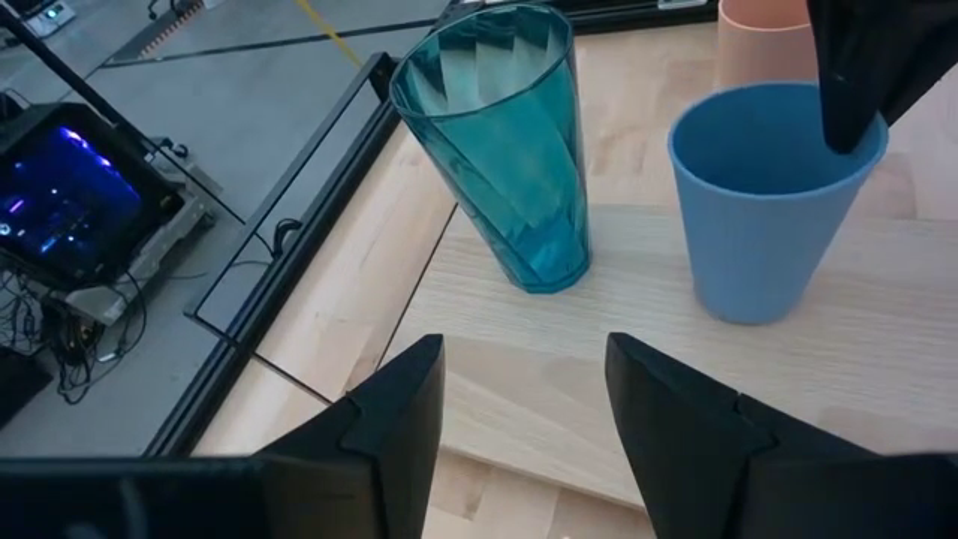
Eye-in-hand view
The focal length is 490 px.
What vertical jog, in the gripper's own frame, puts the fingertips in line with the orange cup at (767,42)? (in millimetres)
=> up 88
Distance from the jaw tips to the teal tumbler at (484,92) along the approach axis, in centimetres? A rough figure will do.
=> 19
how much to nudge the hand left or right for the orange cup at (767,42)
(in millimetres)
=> right 161
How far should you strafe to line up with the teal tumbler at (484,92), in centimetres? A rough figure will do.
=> left 1
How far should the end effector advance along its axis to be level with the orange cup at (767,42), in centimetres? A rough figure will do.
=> 23
